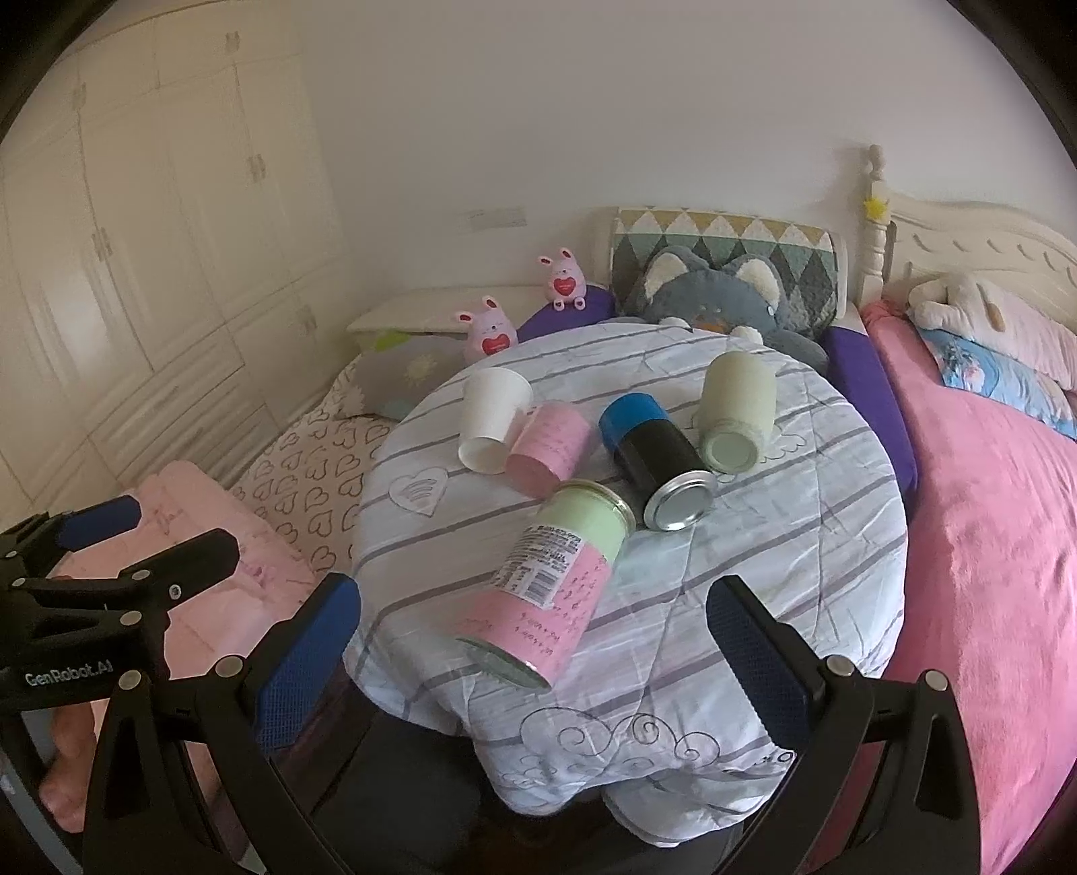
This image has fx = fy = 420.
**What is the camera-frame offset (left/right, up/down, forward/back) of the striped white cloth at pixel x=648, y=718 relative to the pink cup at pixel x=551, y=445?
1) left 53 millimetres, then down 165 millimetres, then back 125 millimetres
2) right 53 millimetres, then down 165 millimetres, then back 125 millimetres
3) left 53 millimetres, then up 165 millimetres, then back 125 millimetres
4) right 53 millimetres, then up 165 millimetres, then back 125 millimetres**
2

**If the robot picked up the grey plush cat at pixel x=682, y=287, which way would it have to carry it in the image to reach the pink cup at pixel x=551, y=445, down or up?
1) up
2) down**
2

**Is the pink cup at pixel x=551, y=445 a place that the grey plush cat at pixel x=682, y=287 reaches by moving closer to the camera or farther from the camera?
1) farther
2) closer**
2

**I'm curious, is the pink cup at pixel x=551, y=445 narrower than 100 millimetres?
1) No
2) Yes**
2

